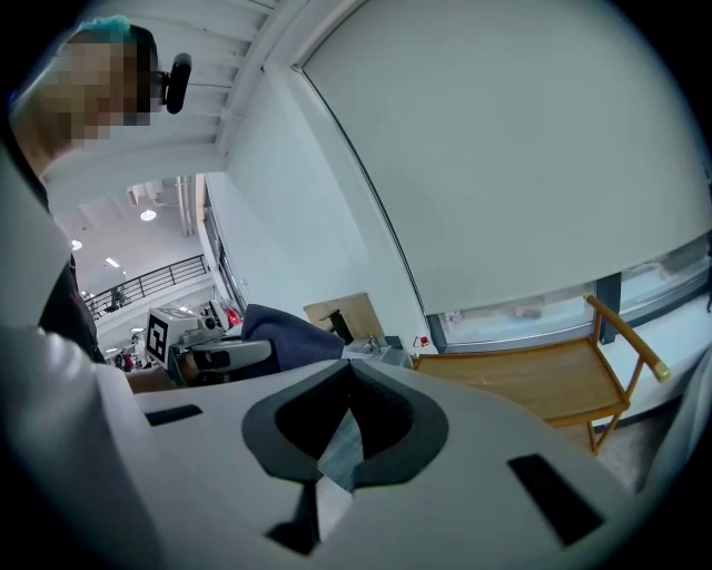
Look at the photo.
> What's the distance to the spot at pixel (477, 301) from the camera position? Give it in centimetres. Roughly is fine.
64 centimetres
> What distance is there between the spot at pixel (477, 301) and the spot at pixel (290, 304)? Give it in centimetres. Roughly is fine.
123 centimetres
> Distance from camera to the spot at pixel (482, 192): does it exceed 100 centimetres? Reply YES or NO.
NO
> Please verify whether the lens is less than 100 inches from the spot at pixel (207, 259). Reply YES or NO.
NO
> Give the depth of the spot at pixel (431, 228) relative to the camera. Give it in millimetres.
684 millimetres
